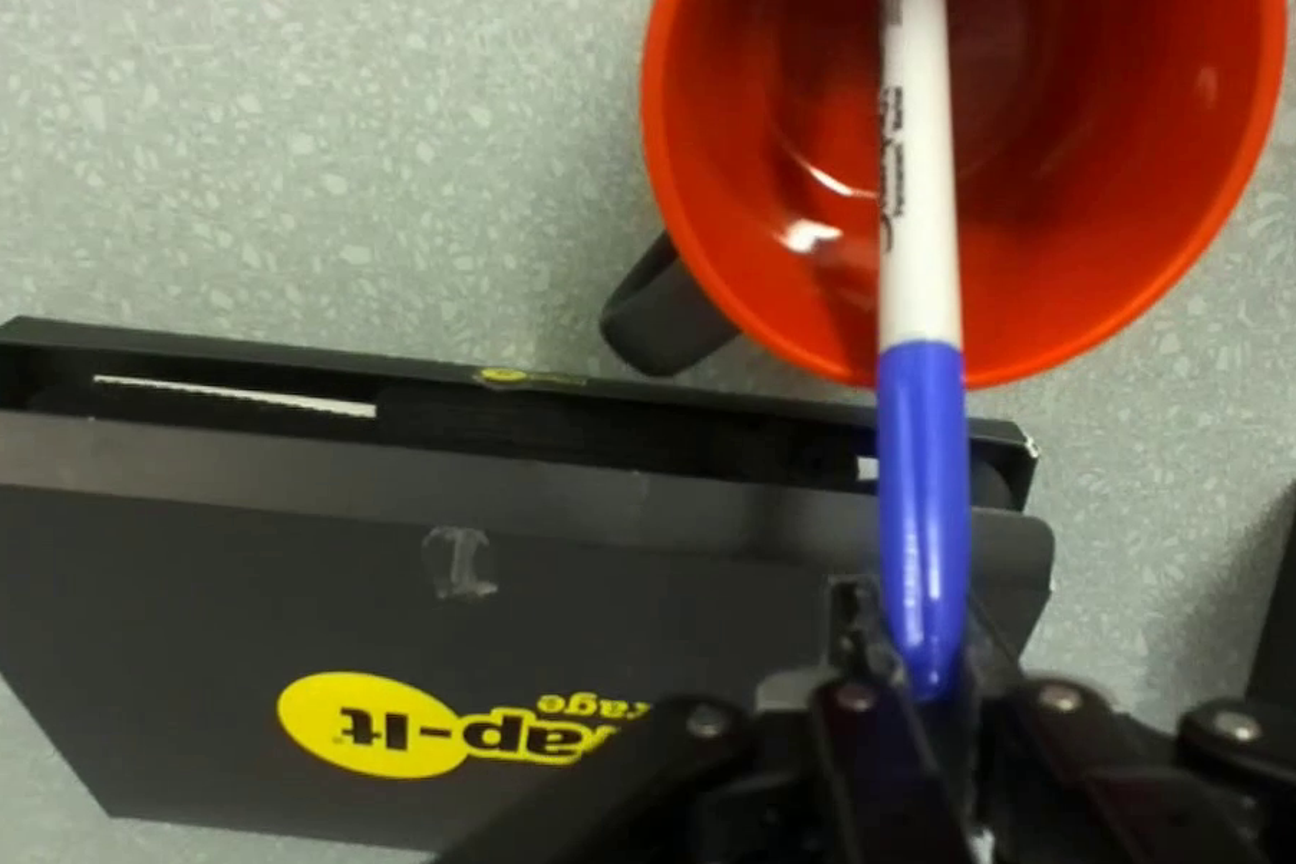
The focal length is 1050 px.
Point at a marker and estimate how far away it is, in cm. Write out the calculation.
Pixel: (922, 435)
Edges: (880, 350), (960, 348)
Apparent size = sqrt((960 - 880)^2 + (350 - 348)^2) = 80 px
Actual size ≈ 1.2 cm
Depth = focal length * actual size / apparent size = 1050 * 1.2 / 80 = 15.8 cm
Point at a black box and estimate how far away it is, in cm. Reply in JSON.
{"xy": [329, 576], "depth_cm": 23.6}
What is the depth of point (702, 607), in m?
0.235
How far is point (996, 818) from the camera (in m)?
0.130
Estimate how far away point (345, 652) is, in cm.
25.6
